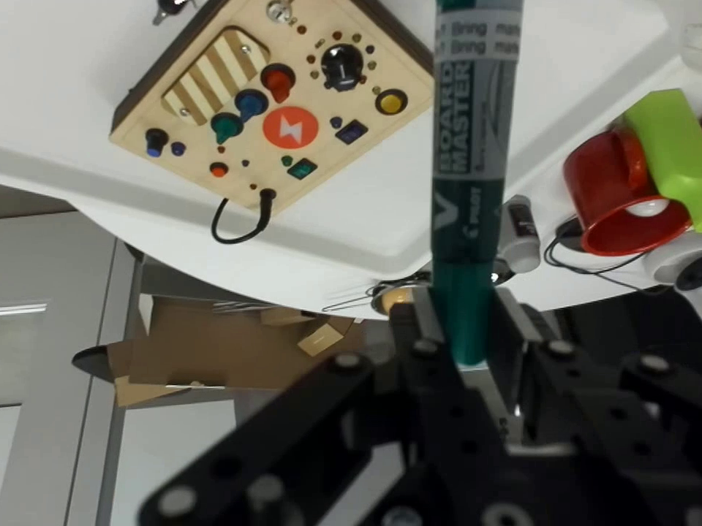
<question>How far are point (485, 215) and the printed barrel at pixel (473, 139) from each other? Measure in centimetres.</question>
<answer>2.1 cm</answer>
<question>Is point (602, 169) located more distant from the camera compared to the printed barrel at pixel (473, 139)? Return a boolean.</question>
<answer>true</answer>
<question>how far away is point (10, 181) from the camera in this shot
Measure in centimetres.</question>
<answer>42.7 cm</answer>
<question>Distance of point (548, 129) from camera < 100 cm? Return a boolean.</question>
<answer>true</answer>
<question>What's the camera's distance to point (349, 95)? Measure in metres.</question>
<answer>0.364 m</answer>
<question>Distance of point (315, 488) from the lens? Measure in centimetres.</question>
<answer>10.4 cm</answer>
